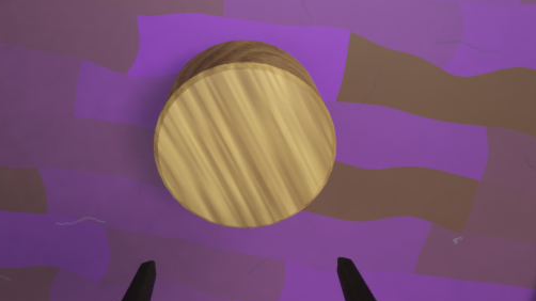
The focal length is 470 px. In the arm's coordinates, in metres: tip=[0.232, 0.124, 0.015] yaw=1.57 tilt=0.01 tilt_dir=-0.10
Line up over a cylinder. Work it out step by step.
Cylinder: at (245, 136)
Spot straight below the gripper: (244, 187)
Error right in the picture ≈ 0.000 m
Error up in the picture ≈ 0.016 m
Picture right, in the arm's axes = (cos(yaw), sin(yaw)) = (cos(1.57), sin(1.57)) = (0.001, 1.000)
Picture up, in the arm's axes = (-sin(yaw), cos(yaw)) = (-1.000, 0.001)
Move = error right × picture right + error up × picture up = 0.000 × (0.001, 1.000) + 0.016 × (-1.000, 0.001) = (-0.016, 0.000) m
New position = tip + move = (0.232, 0.124) + (-0.016, 0.000) = (0.216, 0.124) m
Length of the move = √((-0.016)² + 0.000²) = 0.016 m
Lined up already (within 0.02 m)? 0.016 < 0.02, so yes
